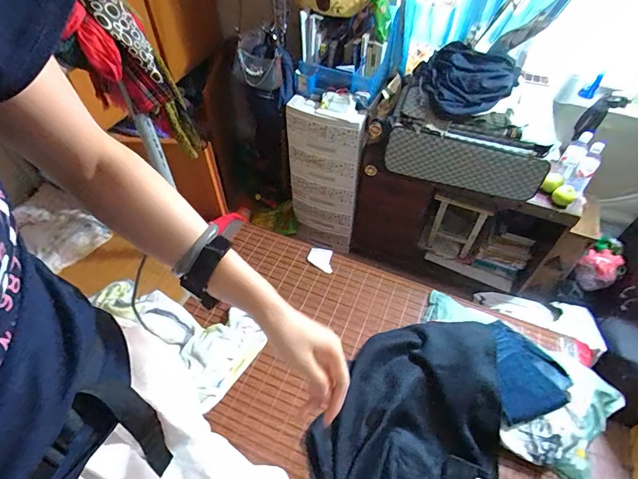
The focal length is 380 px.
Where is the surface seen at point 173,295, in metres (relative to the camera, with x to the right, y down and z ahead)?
(-0.571, 0.220, 1.471)

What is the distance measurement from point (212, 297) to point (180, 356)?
3.051 feet

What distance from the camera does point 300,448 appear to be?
112.2 centimetres

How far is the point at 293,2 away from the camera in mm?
1508

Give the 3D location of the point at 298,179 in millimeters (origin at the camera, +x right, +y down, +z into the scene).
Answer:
(-96, -286, 1788)

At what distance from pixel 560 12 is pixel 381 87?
0.59 meters

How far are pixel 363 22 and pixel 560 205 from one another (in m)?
0.98

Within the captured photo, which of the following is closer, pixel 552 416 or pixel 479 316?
pixel 552 416

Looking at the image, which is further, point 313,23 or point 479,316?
point 313,23

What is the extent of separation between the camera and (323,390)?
421mm

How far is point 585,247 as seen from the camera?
1.51 m

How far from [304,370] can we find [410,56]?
1404mm

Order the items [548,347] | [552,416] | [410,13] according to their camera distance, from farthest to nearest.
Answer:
1. [410,13]
2. [548,347]
3. [552,416]

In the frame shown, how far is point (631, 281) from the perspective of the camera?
140.7 cm

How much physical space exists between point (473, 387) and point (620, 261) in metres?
0.86

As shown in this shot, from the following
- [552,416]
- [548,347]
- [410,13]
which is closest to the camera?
[552,416]

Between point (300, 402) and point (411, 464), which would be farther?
point (300, 402)

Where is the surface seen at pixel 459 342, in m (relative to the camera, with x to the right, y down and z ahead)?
(0.449, 0.329, 1.199)

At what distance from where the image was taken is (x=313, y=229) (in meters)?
1.98

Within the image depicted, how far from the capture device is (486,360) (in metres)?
1.15

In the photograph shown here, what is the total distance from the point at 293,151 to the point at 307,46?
0.44 metres

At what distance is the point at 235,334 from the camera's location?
1311 millimetres

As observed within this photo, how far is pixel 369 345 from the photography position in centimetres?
129.1
